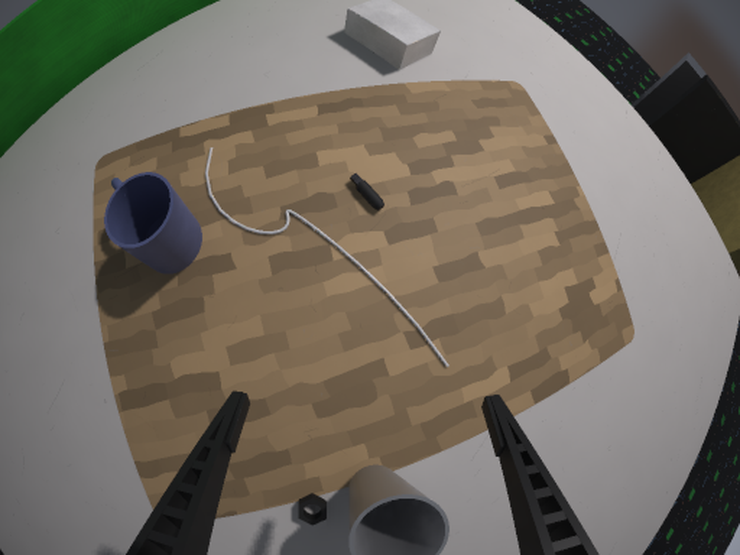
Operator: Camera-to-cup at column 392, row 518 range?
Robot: ~24.9 cm
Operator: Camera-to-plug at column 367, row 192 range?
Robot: ~33.8 cm
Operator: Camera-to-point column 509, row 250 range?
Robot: ~36.3 cm
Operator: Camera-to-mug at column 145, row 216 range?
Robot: ~28.4 cm
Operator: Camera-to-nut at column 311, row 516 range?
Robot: ~25.8 cm
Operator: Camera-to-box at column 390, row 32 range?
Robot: ~36.6 cm
